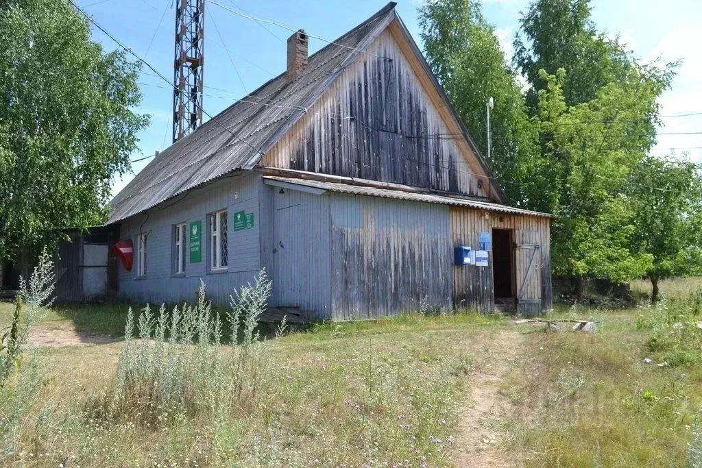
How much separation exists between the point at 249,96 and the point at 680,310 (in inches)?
644

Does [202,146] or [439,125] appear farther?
[202,146]

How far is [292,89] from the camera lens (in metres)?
17.0

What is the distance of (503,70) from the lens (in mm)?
25156

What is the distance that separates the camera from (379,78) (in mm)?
15609

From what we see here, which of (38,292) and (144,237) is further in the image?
(144,237)

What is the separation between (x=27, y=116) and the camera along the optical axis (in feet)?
57.1

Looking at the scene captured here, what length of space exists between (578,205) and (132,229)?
14562 millimetres

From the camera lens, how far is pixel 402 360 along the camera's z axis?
26.1 feet

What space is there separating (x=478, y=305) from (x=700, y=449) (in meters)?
9.59

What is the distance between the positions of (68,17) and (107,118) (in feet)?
10.6

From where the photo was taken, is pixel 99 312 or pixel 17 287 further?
pixel 17 287

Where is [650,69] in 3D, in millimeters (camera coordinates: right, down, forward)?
(13374, -7337, 26922)

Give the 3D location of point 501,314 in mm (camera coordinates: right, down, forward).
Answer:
(3519, 1891, 14117)

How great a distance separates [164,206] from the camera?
17656mm

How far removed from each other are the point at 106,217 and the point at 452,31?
17.0 meters

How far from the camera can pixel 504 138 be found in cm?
2292

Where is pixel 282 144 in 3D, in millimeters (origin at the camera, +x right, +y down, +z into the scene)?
(-1534, -2000, 13445)

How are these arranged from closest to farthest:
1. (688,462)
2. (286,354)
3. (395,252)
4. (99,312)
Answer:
(688,462), (286,354), (395,252), (99,312)

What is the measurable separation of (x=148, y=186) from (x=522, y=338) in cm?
1548

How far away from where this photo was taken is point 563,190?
61.8 feet

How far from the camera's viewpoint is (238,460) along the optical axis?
4.58 metres

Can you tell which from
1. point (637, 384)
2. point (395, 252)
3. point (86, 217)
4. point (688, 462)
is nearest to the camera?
point (688, 462)
